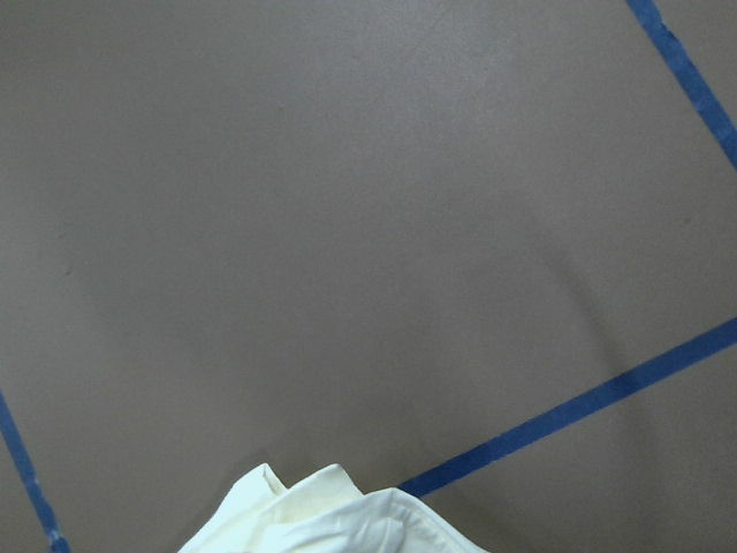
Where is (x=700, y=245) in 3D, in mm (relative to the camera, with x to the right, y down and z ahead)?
(149, -13, 240)

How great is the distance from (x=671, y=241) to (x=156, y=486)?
11.20 inches

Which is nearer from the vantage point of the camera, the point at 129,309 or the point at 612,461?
the point at 612,461

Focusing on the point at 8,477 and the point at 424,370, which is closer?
the point at 424,370

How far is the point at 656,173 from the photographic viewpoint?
0.805 ft

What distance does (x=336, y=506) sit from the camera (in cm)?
25.1

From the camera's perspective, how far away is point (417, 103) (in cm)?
26.8

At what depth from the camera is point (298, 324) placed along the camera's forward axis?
0.273 meters

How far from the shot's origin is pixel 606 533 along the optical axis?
241 millimetres

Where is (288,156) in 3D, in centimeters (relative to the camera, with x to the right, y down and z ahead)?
(-4.3, -6.2, 27.9)

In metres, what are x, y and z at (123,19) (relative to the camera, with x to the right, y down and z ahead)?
(-0.140, -0.145, 0.302)

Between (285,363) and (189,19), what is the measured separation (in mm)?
196

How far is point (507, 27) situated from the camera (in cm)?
26.2

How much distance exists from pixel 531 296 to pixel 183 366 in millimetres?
183

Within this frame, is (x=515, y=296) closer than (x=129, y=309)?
Yes

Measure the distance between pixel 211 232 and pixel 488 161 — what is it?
0.487ft

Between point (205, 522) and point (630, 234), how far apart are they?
25.5 cm

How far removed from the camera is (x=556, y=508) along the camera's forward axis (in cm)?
24.5

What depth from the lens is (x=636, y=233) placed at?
0.246m

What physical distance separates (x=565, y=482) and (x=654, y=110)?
177 mm

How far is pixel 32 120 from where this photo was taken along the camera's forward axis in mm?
309
